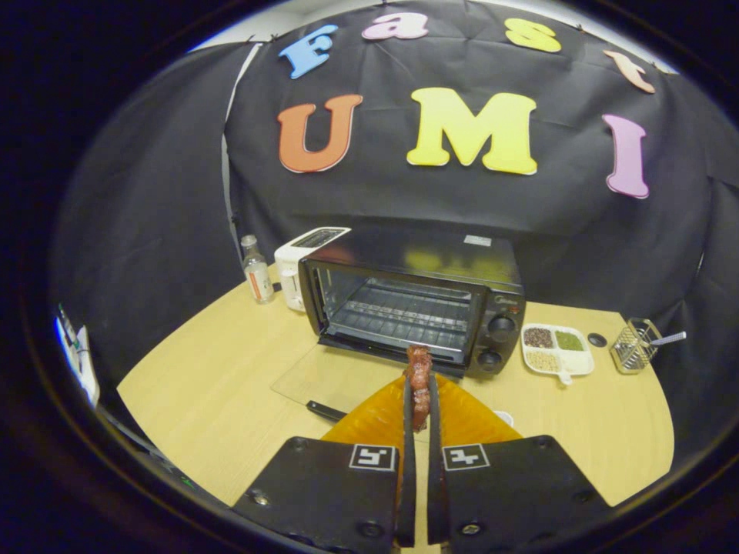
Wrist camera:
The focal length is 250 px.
In this image, the depth of the spot at (575, 322) is roughly 0.436 metres.
The spot at (462, 200) has a depth from the camera of 0.604 metres.
From the lens, the table at (231, 385) is about 0.375 metres away.
The spot at (270, 424) has a depth from the camera of 0.302 metres.
Looking through the camera, the spot at (288, 300) is about 0.580 metres away.
